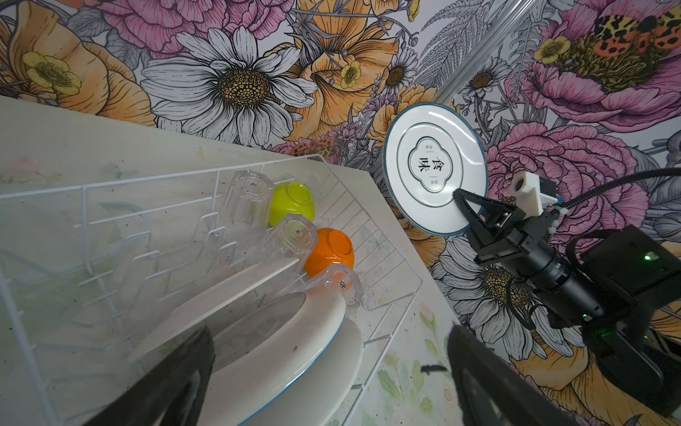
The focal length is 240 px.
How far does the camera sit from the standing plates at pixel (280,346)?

179 mm

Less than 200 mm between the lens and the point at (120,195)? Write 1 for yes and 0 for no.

0

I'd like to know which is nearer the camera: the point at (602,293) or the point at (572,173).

the point at (602,293)

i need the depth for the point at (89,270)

288 mm

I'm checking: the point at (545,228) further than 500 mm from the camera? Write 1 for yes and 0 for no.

0

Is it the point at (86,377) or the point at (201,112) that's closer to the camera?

the point at (86,377)

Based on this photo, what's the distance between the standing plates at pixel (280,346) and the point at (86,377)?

219 mm

